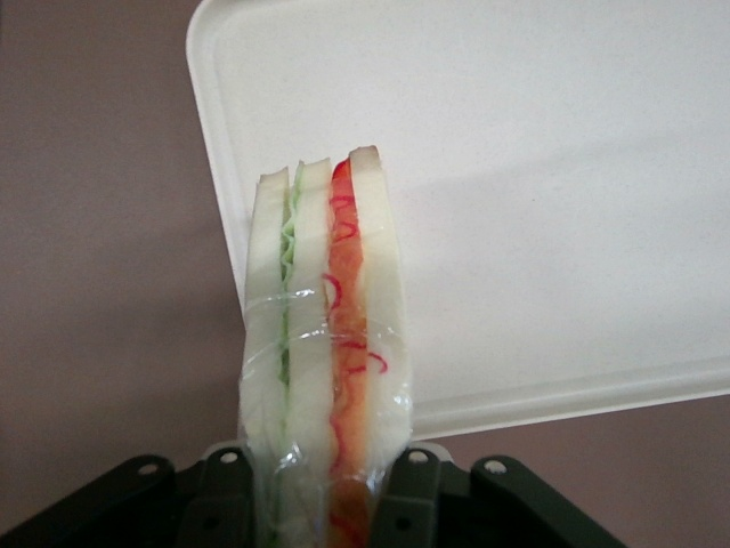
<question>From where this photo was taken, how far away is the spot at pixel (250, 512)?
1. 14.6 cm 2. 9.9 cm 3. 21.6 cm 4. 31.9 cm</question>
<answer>2.</answer>
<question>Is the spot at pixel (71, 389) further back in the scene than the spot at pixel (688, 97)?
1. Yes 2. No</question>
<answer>1.</answer>
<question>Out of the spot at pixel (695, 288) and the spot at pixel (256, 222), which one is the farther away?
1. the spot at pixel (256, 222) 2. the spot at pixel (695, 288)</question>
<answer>2.</answer>
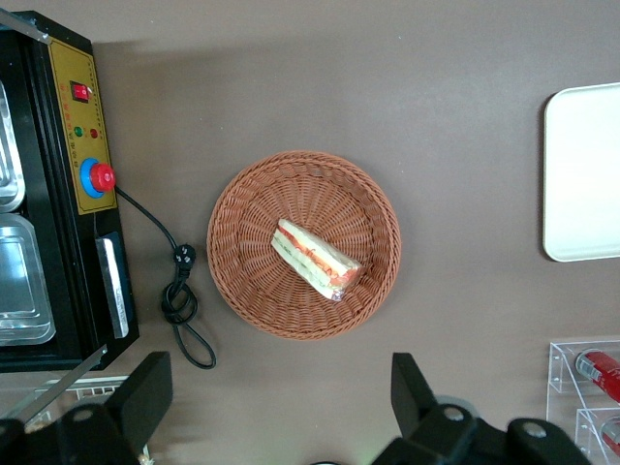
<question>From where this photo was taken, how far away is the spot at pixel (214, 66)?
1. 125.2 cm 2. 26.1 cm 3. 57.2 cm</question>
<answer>3.</answer>
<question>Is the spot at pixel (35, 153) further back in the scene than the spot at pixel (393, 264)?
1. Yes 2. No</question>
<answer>2.</answer>
